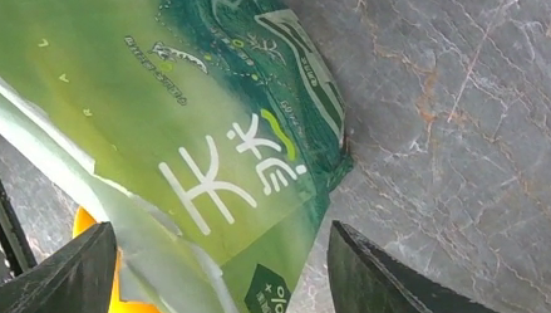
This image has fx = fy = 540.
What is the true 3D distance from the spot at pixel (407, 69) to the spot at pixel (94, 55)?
around 8.8 inches

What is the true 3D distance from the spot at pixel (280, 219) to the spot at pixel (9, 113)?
around 4.2 inches

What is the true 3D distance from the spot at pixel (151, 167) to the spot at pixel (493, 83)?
around 9.5 inches

